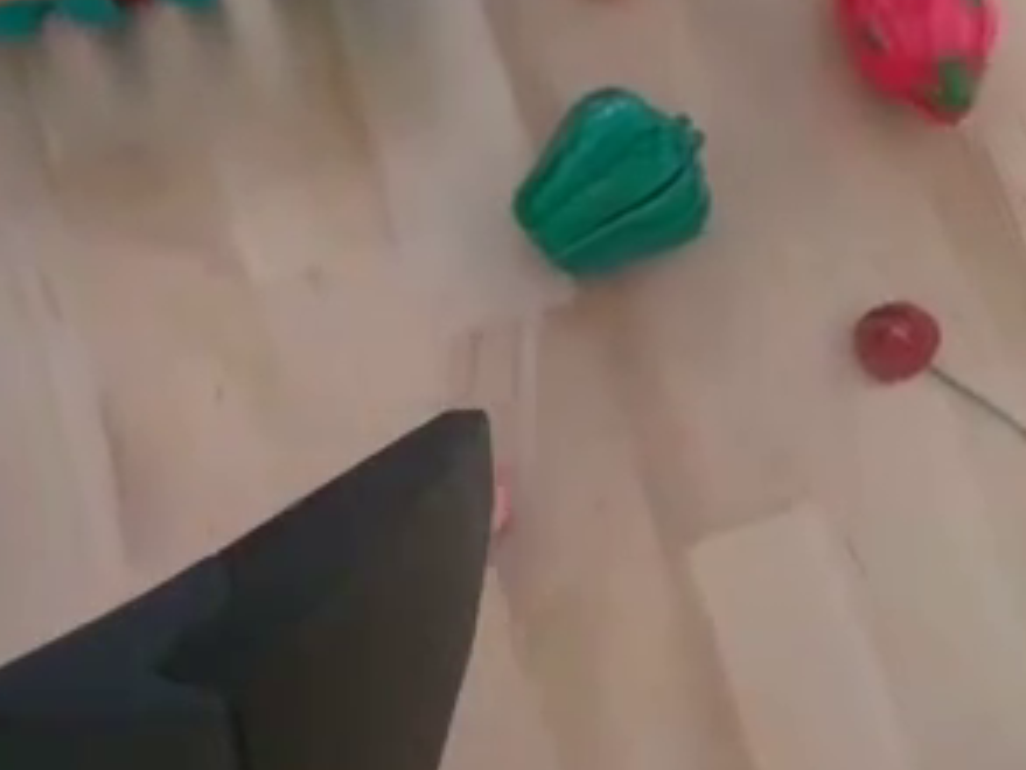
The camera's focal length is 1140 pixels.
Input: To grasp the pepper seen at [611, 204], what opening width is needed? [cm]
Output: 4.8
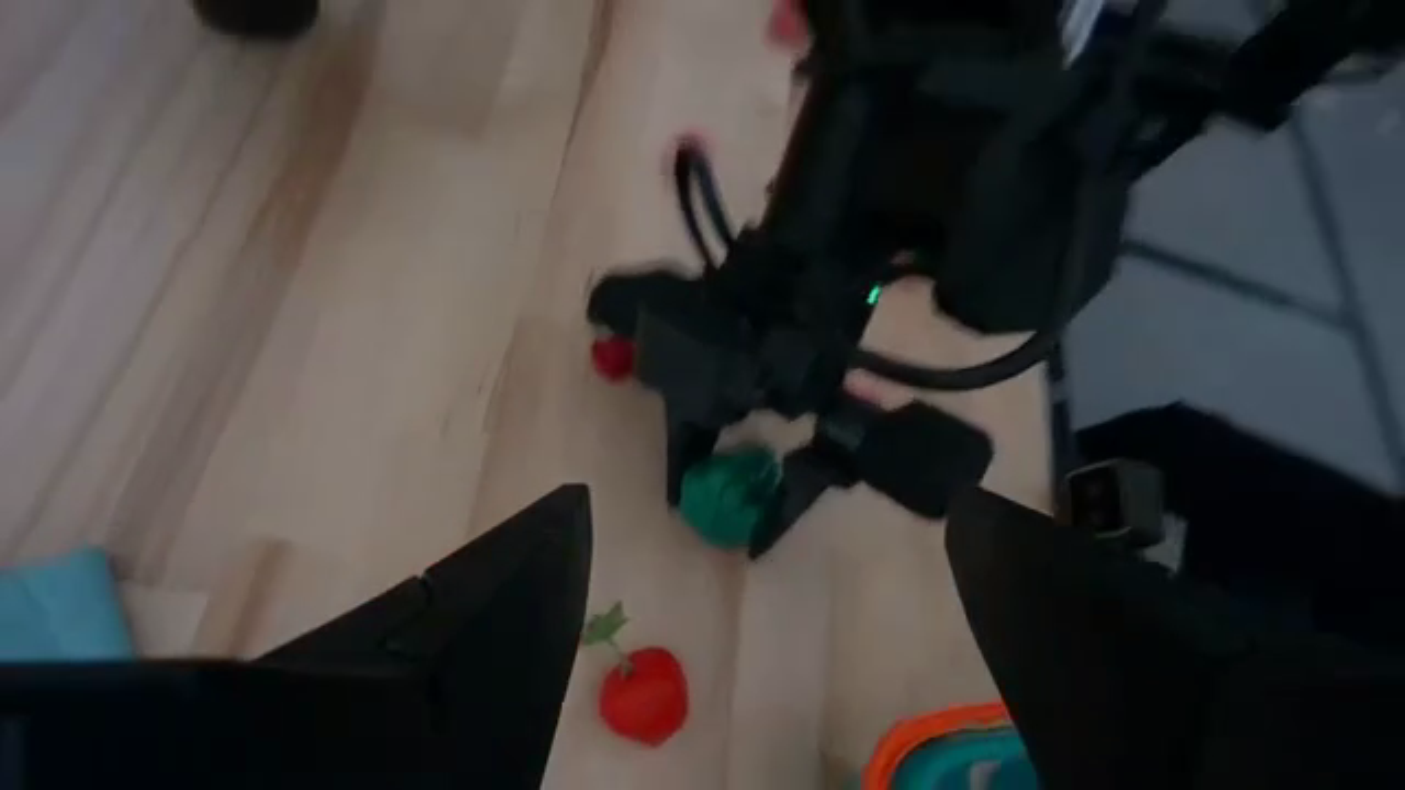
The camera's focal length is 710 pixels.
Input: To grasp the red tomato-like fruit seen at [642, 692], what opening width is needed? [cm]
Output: 3.8
